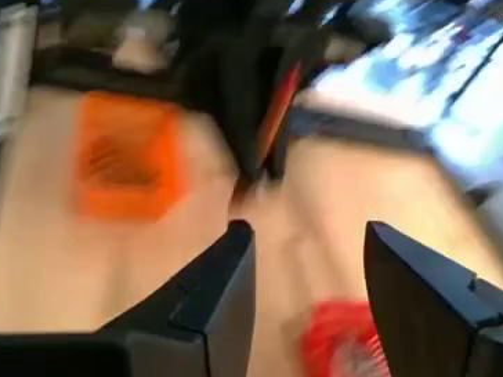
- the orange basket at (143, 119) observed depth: 562 mm
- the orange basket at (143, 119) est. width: 123 mm
